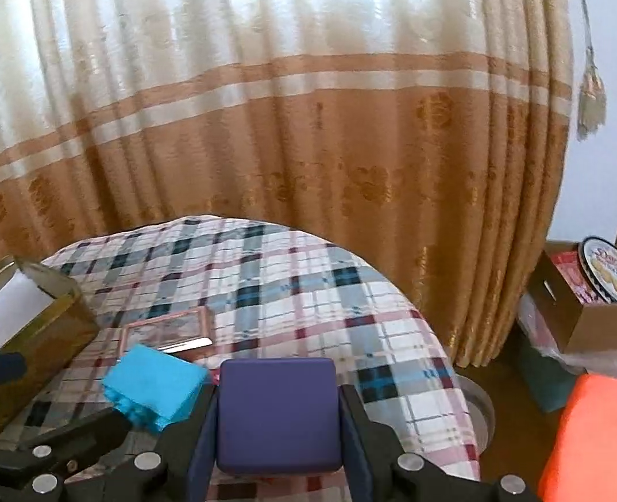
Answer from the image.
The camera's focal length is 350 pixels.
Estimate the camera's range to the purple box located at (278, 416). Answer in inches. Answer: 3.9
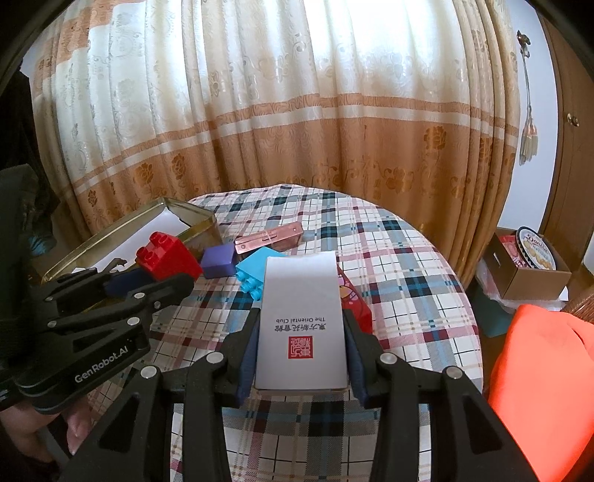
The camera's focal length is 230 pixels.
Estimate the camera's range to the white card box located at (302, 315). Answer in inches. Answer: 4.1
